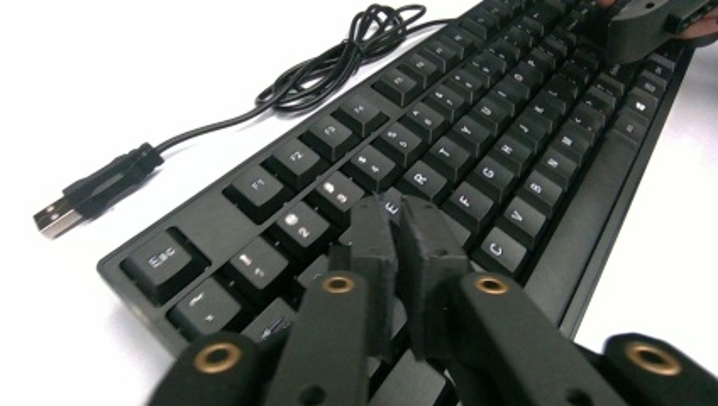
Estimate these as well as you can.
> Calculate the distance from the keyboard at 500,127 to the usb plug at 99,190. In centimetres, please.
Roughly 17 centimetres.
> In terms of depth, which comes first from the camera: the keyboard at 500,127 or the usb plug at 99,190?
Going with the usb plug.
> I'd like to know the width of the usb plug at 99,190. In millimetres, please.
It's about 13 millimetres across.
